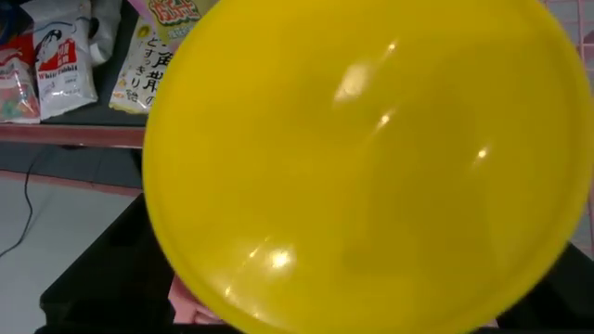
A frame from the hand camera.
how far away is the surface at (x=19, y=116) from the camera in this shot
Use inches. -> 22.9 inches
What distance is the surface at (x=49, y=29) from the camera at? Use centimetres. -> 55.1 centimetres
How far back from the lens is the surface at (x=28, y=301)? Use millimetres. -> 1109 millimetres
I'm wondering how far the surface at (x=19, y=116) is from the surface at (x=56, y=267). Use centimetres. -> 77.0 centimetres
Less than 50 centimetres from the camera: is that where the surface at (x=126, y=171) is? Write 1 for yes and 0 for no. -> 0
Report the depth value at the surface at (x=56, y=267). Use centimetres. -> 110.2 centimetres
